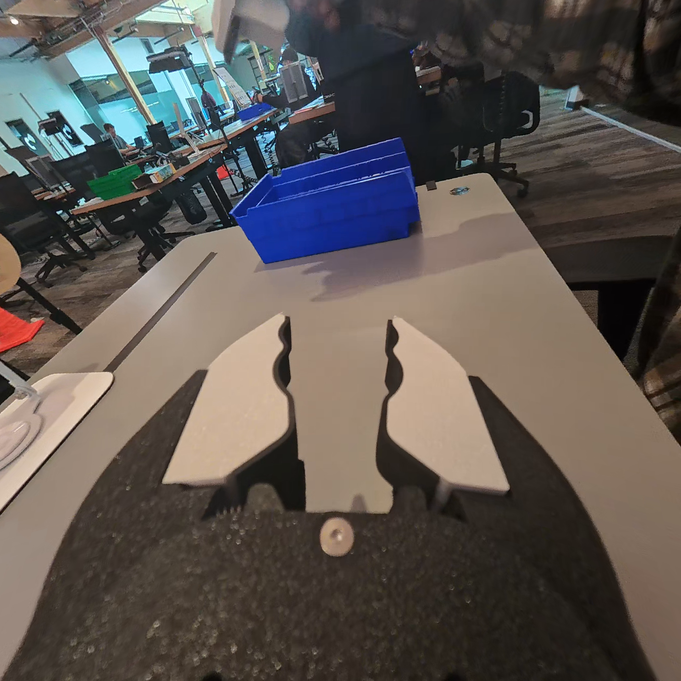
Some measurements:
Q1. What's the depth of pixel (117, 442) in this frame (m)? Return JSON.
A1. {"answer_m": 0.309}

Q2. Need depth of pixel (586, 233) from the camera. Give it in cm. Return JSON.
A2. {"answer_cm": 152.4}

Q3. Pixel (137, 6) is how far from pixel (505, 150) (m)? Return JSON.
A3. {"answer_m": 6.736}

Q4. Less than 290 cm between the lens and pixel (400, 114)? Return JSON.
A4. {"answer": true}

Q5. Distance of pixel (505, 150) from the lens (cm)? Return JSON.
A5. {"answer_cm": 269.3}

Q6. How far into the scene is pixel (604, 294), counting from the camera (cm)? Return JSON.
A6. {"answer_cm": 40.3}

